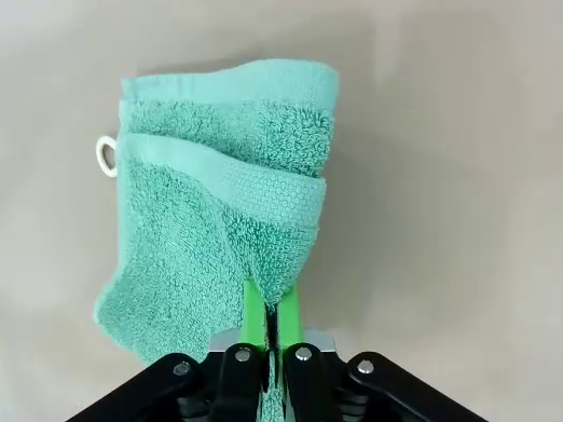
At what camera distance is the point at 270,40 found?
222mm

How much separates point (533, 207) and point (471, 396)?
0.14 meters

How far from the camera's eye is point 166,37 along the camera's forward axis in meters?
0.23

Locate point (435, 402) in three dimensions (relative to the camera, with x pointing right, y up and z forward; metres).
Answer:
(0.039, -0.048, 0.086)

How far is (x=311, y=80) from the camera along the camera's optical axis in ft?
0.48

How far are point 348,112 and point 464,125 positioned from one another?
7.0 centimetres

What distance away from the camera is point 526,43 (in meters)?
0.19

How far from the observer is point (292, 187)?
5.31 inches

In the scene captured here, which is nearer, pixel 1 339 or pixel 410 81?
pixel 410 81

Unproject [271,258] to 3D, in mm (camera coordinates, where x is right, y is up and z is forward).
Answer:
(-4, -17, 140)

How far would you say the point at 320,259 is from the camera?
0.803 feet

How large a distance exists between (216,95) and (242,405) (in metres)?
0.14

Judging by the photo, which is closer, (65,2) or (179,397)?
(179,397)

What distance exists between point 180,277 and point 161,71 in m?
0.14

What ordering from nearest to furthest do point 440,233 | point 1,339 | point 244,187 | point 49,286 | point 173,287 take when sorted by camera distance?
point 244,187, point 173,287, point 440,233, point 49,286, point 1,339

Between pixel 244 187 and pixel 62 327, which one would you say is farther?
pixel 62 327

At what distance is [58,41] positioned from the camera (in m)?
0.25

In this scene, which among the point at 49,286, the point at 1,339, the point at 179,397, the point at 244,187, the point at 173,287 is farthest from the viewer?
the point at 1,339

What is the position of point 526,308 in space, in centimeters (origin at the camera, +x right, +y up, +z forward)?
(16.6, -6.5, 22.2)

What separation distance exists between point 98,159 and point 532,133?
29.1 centimetres

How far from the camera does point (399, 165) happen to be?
0.731 feet

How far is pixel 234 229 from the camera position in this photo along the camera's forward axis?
146 millimetres

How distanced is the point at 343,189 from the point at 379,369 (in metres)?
0.15
